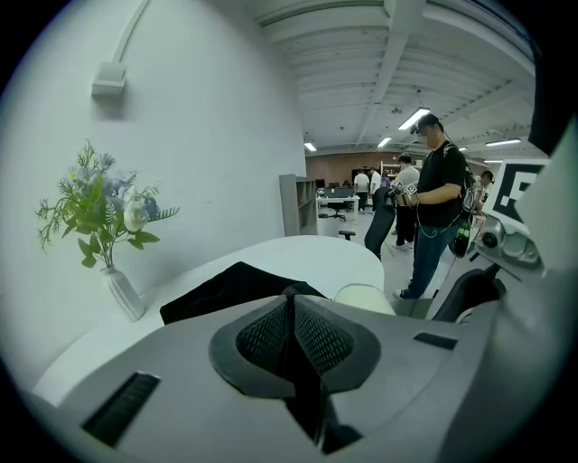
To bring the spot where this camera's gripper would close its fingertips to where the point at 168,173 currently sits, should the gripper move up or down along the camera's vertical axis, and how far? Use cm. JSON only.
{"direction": "up", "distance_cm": 23.2}

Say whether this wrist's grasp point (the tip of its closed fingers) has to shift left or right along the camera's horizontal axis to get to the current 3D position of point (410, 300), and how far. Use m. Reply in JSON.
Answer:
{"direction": "right", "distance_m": 1.146}

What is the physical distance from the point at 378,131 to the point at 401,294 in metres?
4.838

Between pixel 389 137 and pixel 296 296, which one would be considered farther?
pixel 389 137

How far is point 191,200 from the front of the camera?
16.34 inches

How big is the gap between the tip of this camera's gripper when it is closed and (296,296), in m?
0.009

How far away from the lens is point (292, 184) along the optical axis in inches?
41.51

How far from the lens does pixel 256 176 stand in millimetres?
780

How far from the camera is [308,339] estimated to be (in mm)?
82

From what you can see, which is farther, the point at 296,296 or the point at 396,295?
the point at 396,295

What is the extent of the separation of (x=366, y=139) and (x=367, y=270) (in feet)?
18.718

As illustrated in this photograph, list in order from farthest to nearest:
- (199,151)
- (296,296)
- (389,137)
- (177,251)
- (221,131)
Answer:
(389,137) > (221,131) > (199,151) > (177,251) > (296,296)

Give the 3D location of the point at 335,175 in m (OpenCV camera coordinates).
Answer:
(1.610, -1.933, 4.506)

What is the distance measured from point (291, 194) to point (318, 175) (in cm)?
399.6

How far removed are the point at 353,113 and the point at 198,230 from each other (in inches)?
163.05

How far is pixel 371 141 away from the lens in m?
4.128

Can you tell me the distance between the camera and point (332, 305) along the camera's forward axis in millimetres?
80

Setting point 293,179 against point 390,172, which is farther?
point 390,172

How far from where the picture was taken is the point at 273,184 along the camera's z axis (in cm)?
99.3

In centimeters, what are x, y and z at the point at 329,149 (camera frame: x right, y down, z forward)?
(138.7, -286.1, 432.1)

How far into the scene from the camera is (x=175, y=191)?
35.5 centimetres

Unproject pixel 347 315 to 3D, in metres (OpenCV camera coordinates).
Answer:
(0.032, 0.047, 0.066)

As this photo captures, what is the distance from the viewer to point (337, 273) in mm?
322

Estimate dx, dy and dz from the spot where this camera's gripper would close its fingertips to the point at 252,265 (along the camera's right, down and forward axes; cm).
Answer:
(-11.9, 5.0, 27.9)

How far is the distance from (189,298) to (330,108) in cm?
394.3

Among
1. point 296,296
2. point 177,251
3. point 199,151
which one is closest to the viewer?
point 296,296

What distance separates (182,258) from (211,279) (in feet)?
0.584
